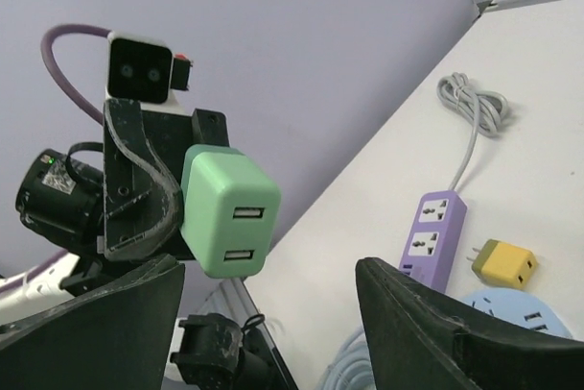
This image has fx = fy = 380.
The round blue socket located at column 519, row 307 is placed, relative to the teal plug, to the right in this shot.
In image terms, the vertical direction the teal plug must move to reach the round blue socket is down.
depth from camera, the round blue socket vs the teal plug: farther
